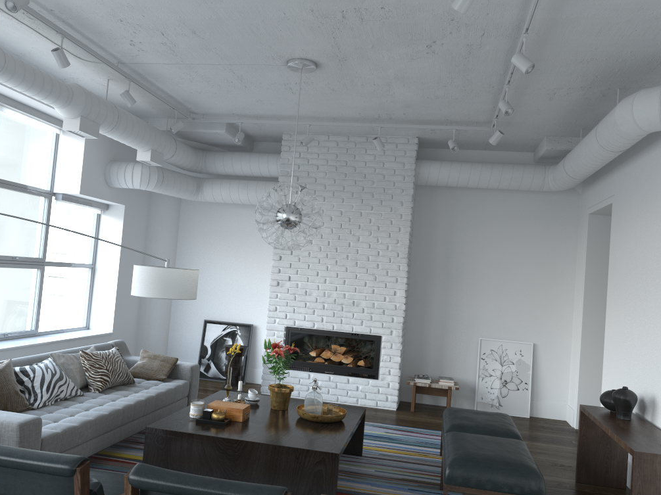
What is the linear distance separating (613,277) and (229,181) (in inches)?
179

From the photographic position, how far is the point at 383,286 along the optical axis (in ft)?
22.6

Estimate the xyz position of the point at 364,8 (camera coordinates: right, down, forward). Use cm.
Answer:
(22, -153, 374)

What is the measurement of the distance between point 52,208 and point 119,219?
109ft

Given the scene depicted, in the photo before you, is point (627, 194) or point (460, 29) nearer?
point (460, 29)

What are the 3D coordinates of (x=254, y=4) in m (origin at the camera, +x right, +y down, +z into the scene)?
(-0.50, -1.59, 3.80)

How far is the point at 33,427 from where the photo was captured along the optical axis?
3379 mm

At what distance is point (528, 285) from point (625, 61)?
3.44 meters

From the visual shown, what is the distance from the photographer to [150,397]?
4.77m

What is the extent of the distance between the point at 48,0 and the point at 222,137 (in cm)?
324

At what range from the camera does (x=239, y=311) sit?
307 inches

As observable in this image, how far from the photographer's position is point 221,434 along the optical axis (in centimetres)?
382

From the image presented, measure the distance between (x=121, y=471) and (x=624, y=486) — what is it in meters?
3.85

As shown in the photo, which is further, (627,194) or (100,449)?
(627,194)

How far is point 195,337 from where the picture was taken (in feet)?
25.9

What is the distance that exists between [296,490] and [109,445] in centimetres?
150

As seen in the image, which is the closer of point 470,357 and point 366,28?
point 366,28

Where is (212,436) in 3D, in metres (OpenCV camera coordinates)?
(-0.77, 1.23, 3.78)

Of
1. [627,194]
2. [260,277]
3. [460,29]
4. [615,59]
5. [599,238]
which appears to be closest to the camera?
[460,29]

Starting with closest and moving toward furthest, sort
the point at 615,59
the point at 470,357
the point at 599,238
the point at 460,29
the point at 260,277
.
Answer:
the point at 460,29
the point at 615,59
the point at 599,238
the point at 470,357
the point at 260,277

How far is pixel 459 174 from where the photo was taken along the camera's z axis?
6.91 m

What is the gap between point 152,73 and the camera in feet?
17.6

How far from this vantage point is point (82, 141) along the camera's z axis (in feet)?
20.8
